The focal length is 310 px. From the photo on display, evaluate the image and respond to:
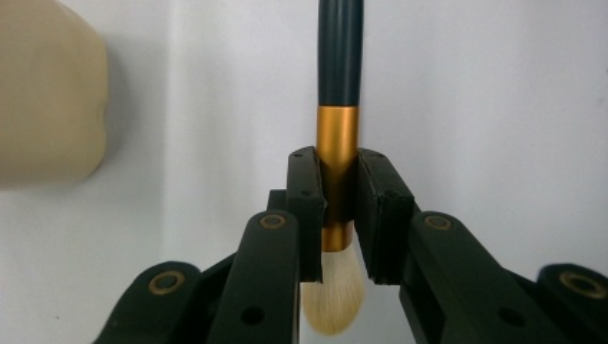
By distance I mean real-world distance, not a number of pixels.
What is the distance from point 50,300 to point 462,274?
8.05 inches

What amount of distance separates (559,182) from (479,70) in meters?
0.08

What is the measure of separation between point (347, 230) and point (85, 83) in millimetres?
134

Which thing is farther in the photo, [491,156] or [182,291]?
[491,156]

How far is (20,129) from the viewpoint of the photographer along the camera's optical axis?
10.6cm

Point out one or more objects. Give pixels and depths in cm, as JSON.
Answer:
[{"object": "cream square cup", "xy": [50, 93], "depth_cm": 11.8}, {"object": "makeup brush", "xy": [340, 121], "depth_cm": 8.1}]

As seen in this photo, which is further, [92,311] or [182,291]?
[92,311]

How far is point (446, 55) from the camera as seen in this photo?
0.18m

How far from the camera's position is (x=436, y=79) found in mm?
179

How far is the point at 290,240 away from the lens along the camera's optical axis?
0.07 meters

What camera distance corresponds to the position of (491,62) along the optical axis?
180 millimetres

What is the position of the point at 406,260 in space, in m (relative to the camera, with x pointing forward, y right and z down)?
(0.073, 0.024, 0.021)

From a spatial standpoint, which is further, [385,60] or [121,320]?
[385,60]

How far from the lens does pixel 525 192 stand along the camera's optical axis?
0.600 ft

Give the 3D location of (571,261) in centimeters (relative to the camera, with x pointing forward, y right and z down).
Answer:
(18.7, 16.1, 5.4)

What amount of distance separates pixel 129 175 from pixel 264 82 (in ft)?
0.29

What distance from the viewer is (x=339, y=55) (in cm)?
7.6

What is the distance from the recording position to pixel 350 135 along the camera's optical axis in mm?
82
